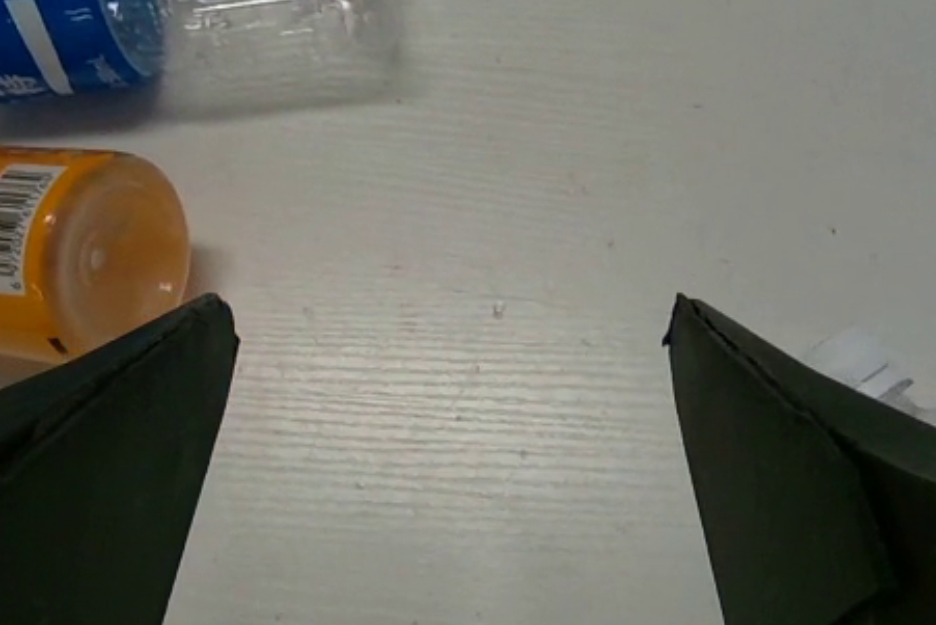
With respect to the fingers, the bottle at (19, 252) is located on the left.
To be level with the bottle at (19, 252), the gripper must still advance 4.5 cm.
